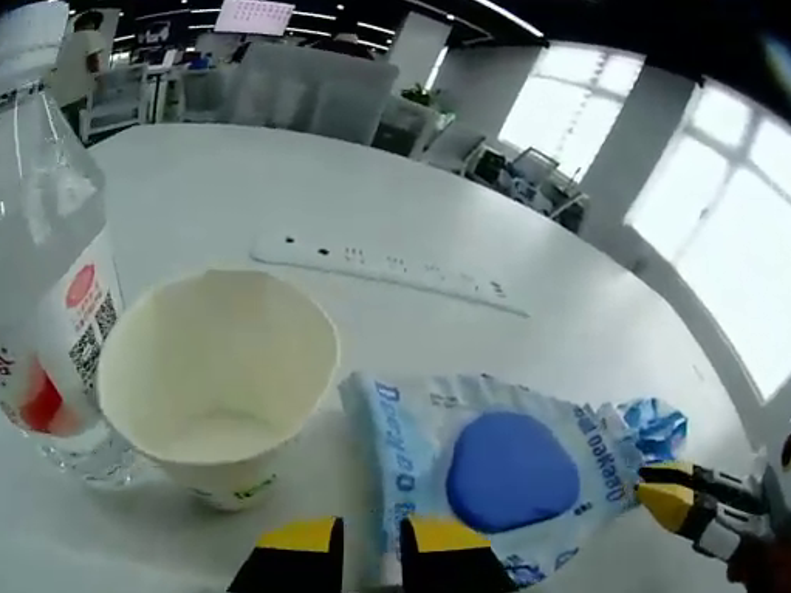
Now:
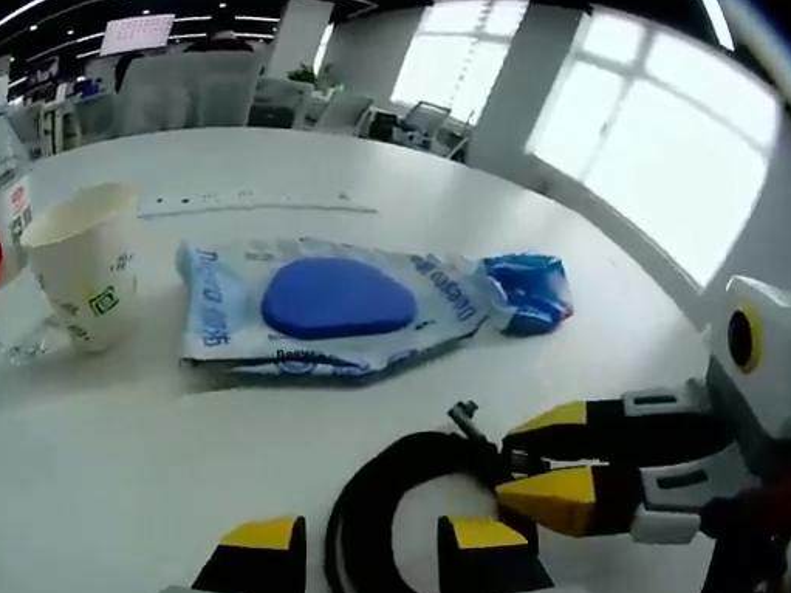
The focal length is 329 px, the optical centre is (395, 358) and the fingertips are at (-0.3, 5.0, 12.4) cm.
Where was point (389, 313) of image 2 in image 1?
[559, 497]
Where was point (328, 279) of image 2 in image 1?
[512, 447]
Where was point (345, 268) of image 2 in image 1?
[525, 429]
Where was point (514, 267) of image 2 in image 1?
[653, 434]
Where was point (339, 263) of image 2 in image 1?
[519, 422]
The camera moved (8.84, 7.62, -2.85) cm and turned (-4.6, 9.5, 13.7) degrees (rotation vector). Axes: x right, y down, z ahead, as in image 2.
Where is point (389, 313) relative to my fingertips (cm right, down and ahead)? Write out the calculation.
In image 1: (559, 497)
Lens distortion: too large to triangulate
Depth ≈ 21.1 cm
Right of the camera = (x - centre x) · depth / focal length = (389 - 395) · 21.1 / 329 = -0.4 cm
Down from the camera = (y - centre y) · depth / focal length = (313 - 358) · 21.1 / 329 = -2.9 cm
Offset = (right, down, depth) - fingertips = (-0.4, -2.9, 21.1) - (-0.3, 5.0, 12.4) = (-0.1, -7.9, 8.7) cm
Would the fingertips close on that exact spot? no
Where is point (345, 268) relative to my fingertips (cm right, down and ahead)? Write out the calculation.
In image 1: (525, 429)
Lens distortion: too large to triangulate
Depth ≈ 22.4 cm
Right of the camera ≈ -3.5 cm
Down from the camera ≈ -6.3 cm
Offset = (right, down, depth) - fingertips = (-3.5, -6.3, 22.4) - (-0.3, 5.0, 12.4) = (-3.2, -11.3, 10.0) cm
Would the fingertips close on that exact spot? no
